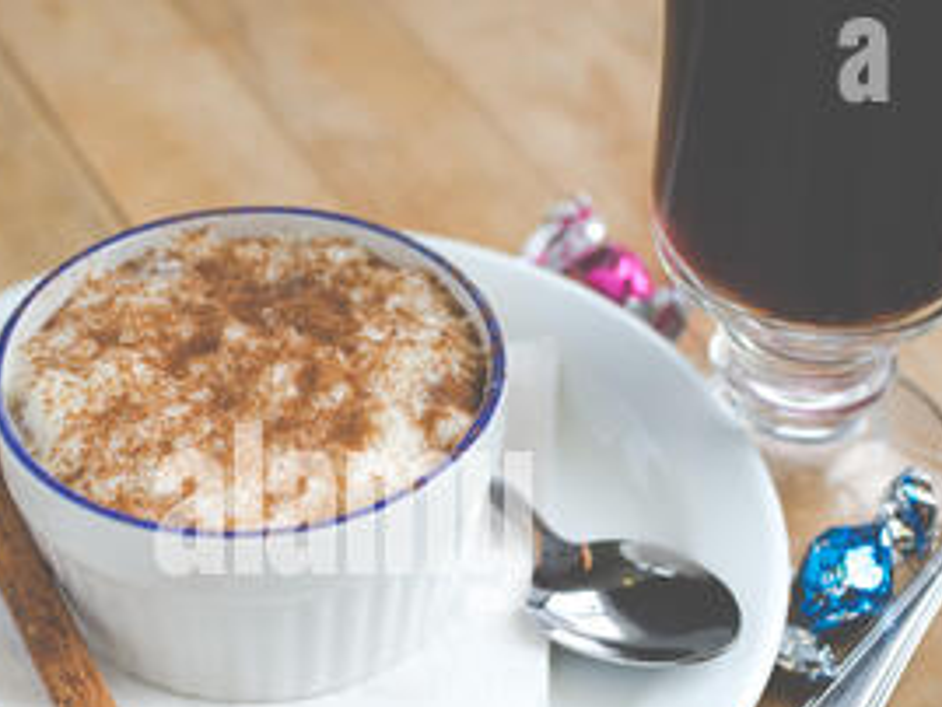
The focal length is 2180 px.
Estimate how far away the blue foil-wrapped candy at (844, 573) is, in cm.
43.4
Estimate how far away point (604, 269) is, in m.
0.512
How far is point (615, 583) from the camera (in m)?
0.426
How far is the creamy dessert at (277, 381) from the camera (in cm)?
42.0
